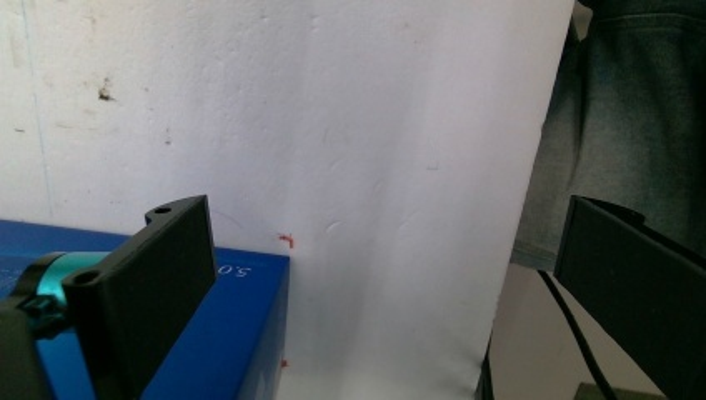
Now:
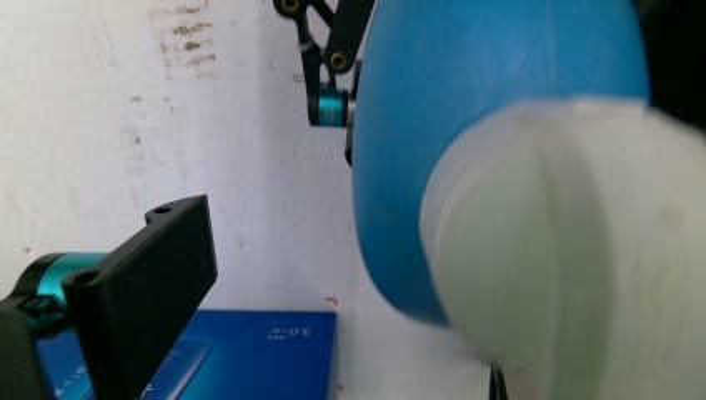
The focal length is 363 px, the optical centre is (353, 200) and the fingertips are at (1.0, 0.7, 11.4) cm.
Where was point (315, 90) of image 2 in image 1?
out of view
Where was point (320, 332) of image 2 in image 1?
[262, 275]
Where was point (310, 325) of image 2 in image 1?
[251, 266]
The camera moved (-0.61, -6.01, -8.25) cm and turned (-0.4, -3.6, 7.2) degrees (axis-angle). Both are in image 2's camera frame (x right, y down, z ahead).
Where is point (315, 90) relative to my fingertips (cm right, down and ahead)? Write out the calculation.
Match in image 1: out of view, so can't triangulate
Depth: about 13.3 cm
Right of the camera = (x - centre x) * depth / focal length = (315 - 353) * 13.3 / 363 = -1.4 cm
Down from the camera = (y - centre y) * depth / focal length = (90 - 200) * 13.3 / 363 = -4.0 cm
Offset = (right, down, depth) - fingertips = (-1.4, -4.0, 13.3) - (1.0, 0.7, 11.4) = (-2.4, -4.7, 1.9) cm
Would the fingertips close on that exact spot? no
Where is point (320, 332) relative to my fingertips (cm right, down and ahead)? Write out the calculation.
Match in image 1: (262, 275)
Lens distortion: small
With the camera's turn undone = (262, 275) rotated by (0.4, 3.6, -7.2) degrees = (296, 281)
Disparity in y = 281 - 332 = -51 px
Pixels from centre = 281 - 200 = 81 px
Depth = (focal length * move down - pixels from centre * move ahead) / disparity = (363 * (-6.01) - 81 * (-8.25)) / (-51) = (-2181.63 - (-668.25)) / (-51) = -1513.38 / (-51) = 29.7 cm
Right of the camera = (x - centre x) * depth / focal length = (320 - 353) * 29.7 / 363 = -2.7 cm
Down from the camera = (y - centre y) * depth / focal length = (332 - 200) * 29.7 / 363 = 10.8 cm
Offset = (right, down, depth) - fingertips = (-2.7, 10.8, 29.7) - (1.0, 0.7, 11.4) = (-3.7, 10.1, 18.3) cm
Would the fingertips close on that exact spot? no
